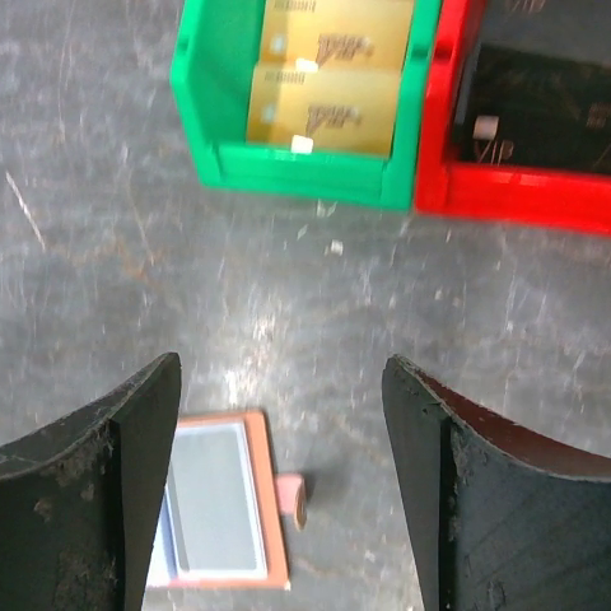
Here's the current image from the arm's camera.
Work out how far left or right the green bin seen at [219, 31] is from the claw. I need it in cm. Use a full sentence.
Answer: Laterally, the green bin seen at [219, 31] lies away from the gripper tips by 3.1 cm left.
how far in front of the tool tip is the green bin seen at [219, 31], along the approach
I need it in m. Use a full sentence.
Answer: The axial distance from the jaws to the green bin seen at [219, 31] is 0.195 m.
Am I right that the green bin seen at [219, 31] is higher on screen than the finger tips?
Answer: Yes.
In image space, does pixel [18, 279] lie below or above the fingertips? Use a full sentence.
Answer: In the image, pixel [18, 279] is above the fingertips.
